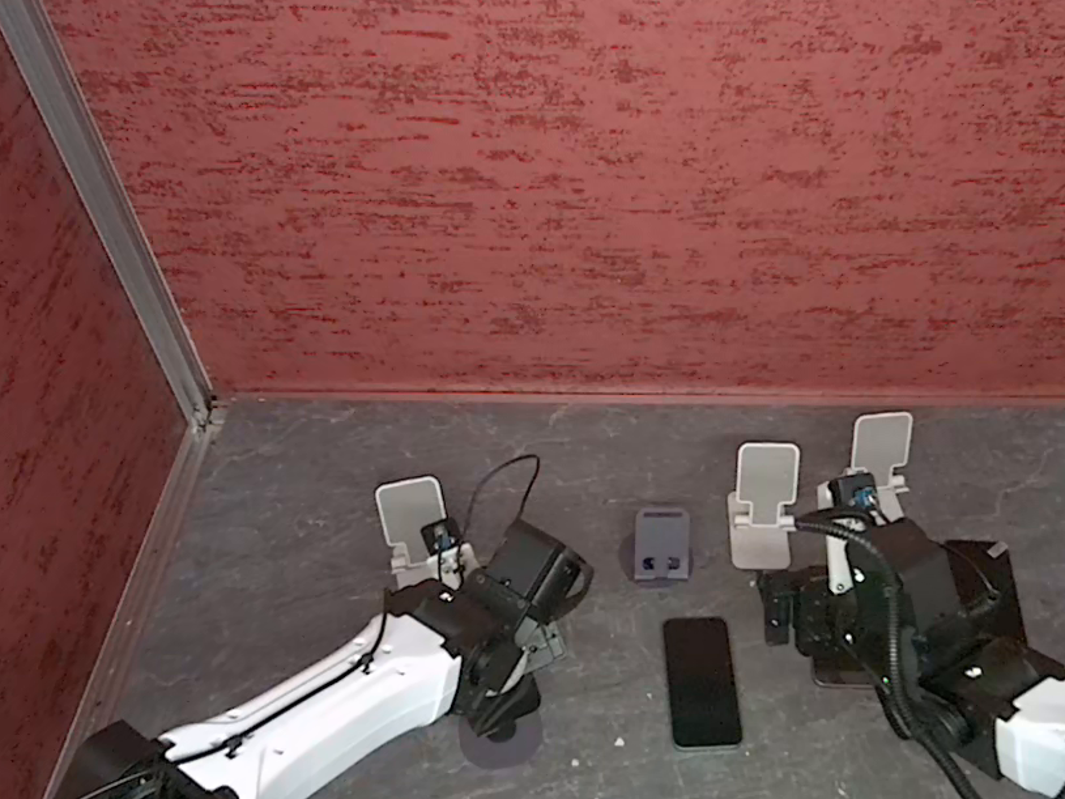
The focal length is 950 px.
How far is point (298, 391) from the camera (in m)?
1.26
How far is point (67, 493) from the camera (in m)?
1.00
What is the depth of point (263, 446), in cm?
118.5
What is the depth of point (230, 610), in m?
1.04
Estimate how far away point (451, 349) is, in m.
1.21
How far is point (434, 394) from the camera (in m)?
1.26
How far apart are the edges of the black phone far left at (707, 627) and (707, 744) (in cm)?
12.6
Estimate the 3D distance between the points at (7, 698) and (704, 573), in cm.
70.1
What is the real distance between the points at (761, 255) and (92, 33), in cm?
71.2
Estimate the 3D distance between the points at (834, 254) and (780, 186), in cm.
11.7
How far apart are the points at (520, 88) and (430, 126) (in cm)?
10.1
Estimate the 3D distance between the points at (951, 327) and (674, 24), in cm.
52.2
